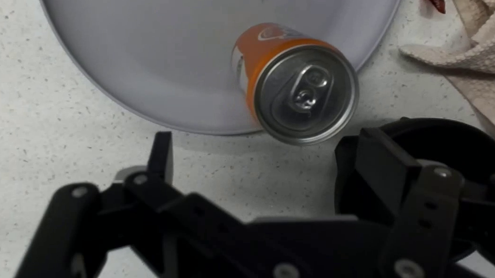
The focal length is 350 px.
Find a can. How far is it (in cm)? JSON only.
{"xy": [294, 72], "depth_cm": 17.2}
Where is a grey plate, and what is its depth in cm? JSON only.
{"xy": [152, 1], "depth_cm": 26.1}
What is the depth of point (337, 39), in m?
0.27
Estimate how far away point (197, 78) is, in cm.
27.8
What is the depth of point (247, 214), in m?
0.32
